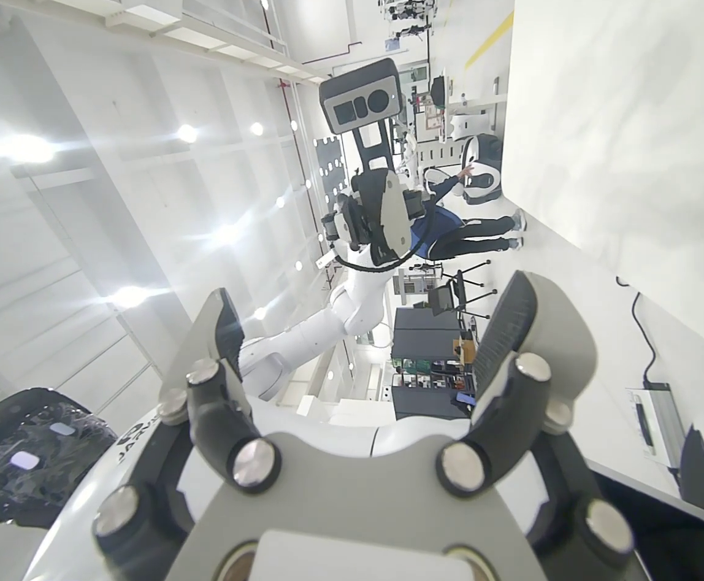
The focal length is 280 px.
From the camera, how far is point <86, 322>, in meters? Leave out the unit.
3.21
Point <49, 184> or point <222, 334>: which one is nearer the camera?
point <222, 334>
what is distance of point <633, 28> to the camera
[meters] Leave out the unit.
0.20
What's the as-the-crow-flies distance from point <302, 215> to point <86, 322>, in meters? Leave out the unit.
4.26
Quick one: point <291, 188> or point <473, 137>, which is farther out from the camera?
point <291, 188>
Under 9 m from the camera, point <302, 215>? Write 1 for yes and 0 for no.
1
